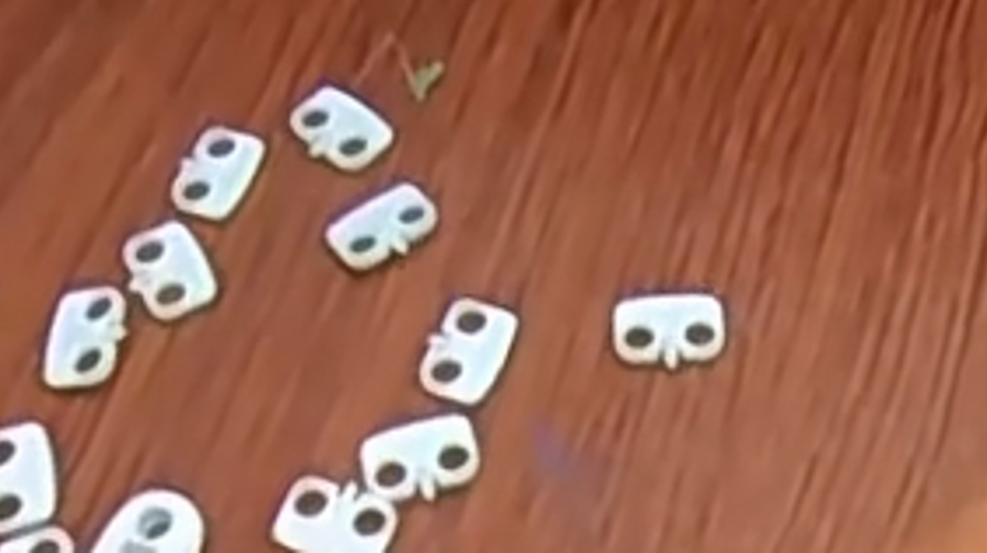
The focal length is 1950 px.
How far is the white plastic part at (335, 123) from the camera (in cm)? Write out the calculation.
Edges: (304, 98), (374, 162)
Actual span ≈ 1.7 cm
Span in the image = √((374 − 304)² + (162 − 98)²) = 95 px
Depth = focal length × actual span ÷ span in the image = 1950 × 1.7 ÷ 95 = 34.9 cm
